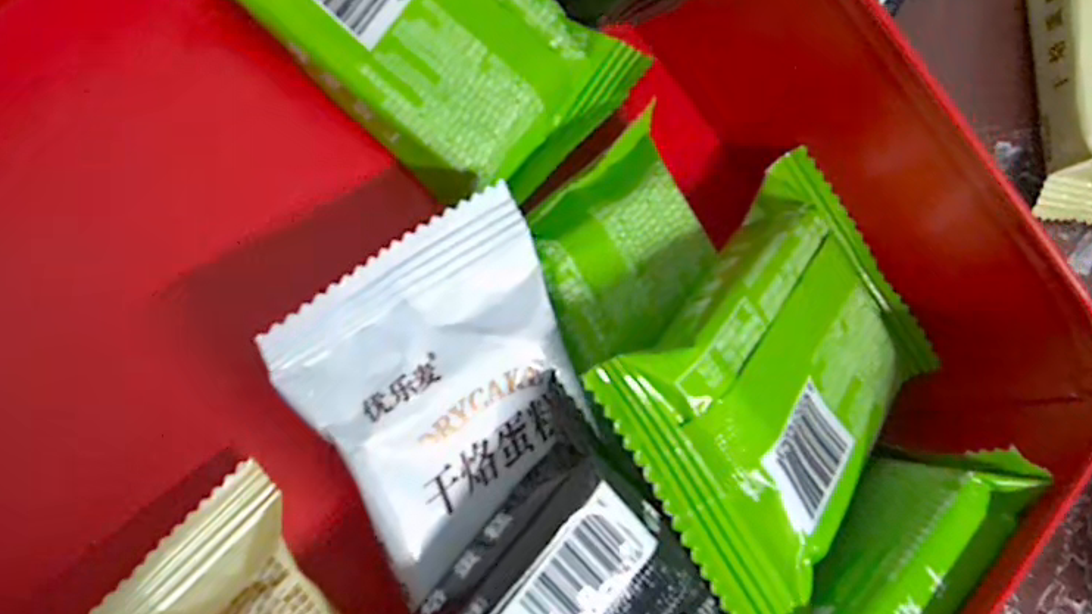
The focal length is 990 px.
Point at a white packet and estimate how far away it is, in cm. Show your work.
Pixel: (412, 362)
Edges: (349, 466), (560, 335)
Apparent size = sqrt((560 - 349)^2 + (466 - 335)^2) = 248 px
Actual size: about 4.4 cm
Distance = focal length * actual size / apparent size = 990 * 4.4 / 248 = 17.6 cm
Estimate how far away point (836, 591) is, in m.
0.173
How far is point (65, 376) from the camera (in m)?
0.177
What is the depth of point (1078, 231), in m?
0.255
